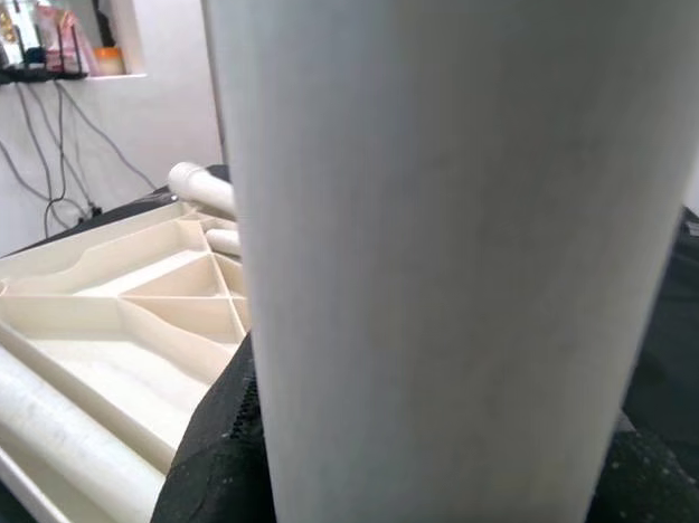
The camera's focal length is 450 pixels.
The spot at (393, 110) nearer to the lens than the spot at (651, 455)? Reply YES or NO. YES.
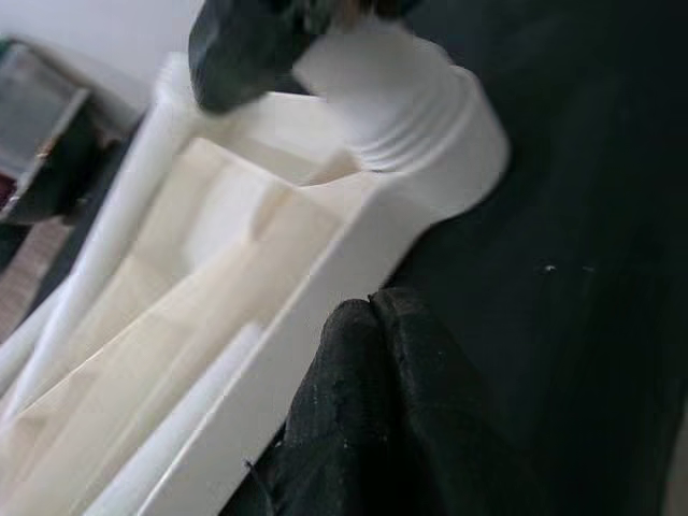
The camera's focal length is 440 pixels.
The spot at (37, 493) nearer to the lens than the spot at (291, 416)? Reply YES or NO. NO.
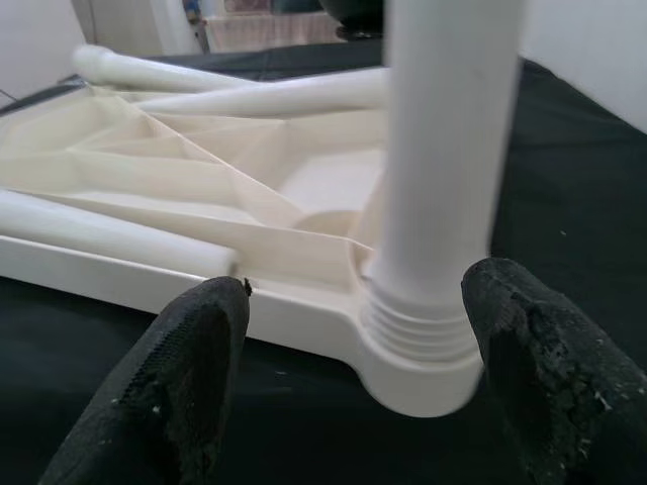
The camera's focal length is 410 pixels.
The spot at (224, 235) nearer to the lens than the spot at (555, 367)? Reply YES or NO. NO.
